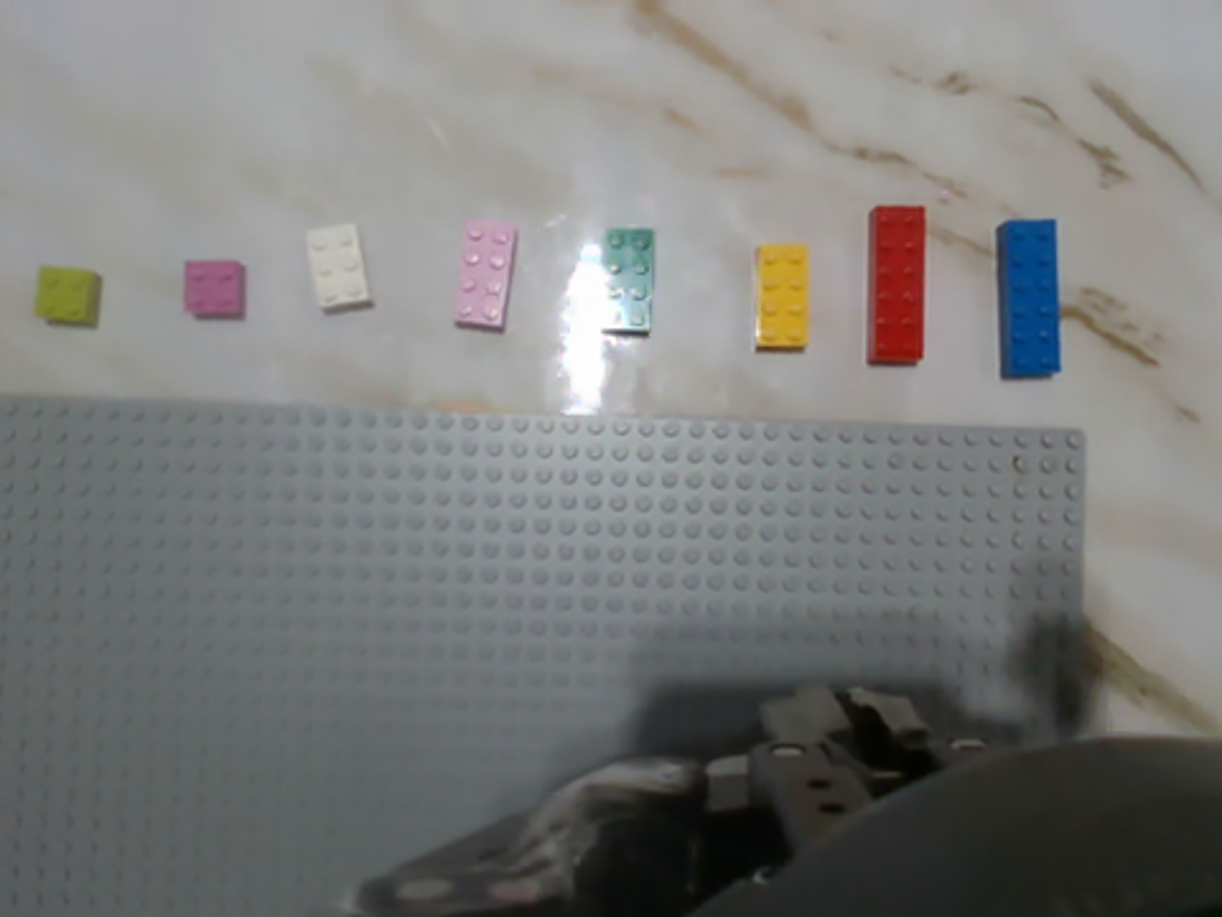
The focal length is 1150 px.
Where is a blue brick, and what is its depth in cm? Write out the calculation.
Pixel: (1024, 238)
Endpoints: (1025, 219), (1031, 375)
Size in the image = sqrt((1031 - 1025)^2 + (375 - 219)^2) = 156 px
Real size: about 4.8 cm
Depth = focal length * real size / size in the image = 1150 * 4.8 / 156 = 35.4 cm
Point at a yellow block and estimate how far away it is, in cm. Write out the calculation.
Pixel: (782, 258)
Endpoints: (782, 245), (782, 347)
Size in the image = 347 - 245 = 102 px
Real size: about 3.2 cm
Depth = focal length * real size / size in the image = 1150 * 3.2 / 102 = 36.1 cm
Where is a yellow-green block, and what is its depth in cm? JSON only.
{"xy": [70, 284], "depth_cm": 35.6}
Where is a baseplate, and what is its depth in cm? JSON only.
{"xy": [268, 627], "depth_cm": 35.9}
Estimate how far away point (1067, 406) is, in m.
0.368
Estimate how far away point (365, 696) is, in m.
0.358
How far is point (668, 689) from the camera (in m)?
0.360
